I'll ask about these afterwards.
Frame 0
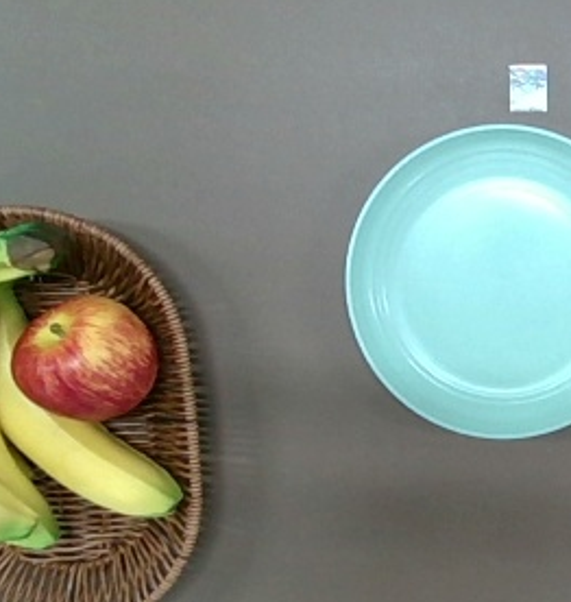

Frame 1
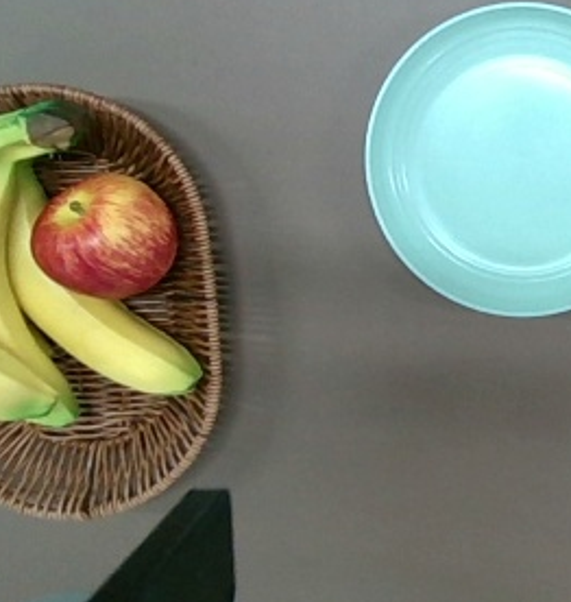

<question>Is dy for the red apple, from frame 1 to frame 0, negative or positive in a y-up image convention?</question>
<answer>negative</answer>
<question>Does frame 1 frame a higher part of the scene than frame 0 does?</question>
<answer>no</answer>
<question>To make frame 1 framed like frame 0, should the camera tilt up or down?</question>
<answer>up</answer>
